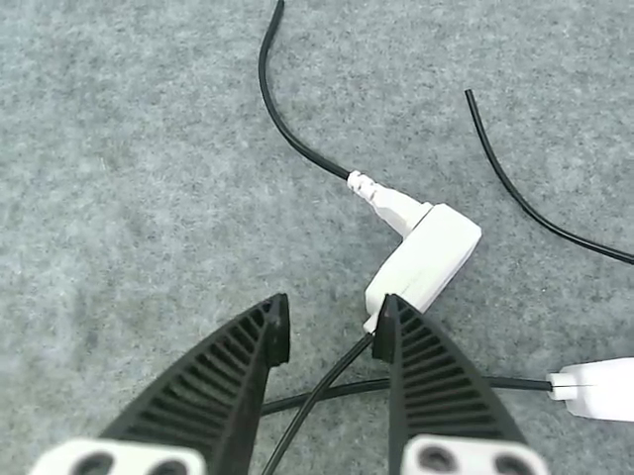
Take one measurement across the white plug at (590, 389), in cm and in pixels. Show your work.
Real span ~ 1.8 cm
Edges: (590, 363), (590, 418)
Span in pixels = 418 - 363 = 55 px
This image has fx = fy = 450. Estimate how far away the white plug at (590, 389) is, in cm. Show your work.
Distance = focal length * real span / span in pixels = 450 * 1.8 / 55 = 14.7 cm
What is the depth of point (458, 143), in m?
0.211
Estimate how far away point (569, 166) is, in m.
0.210
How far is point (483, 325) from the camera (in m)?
0.184
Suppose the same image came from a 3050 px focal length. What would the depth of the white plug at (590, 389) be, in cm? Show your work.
Distance = focal length * real span / span in pixels = 3050 * 1.8 / 55 = 99.8 cm
